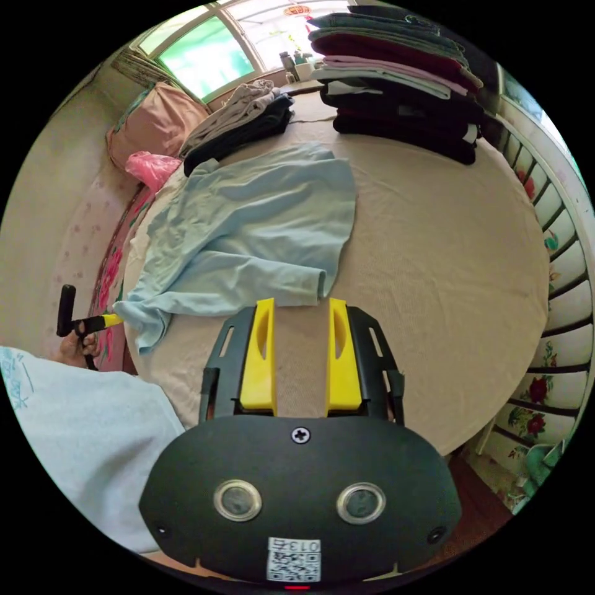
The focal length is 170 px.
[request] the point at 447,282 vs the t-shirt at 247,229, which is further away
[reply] The t-shirt at 247,229.
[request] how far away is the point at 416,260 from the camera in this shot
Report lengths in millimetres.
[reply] Approximately 198mm.
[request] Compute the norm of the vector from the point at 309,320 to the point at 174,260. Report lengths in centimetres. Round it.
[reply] Approximately 33cm.
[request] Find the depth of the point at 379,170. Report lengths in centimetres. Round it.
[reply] Approximately 25cm.
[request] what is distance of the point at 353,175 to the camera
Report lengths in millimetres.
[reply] Approximately 263mm.
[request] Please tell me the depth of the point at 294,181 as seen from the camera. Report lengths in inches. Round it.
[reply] Approximately 11in.
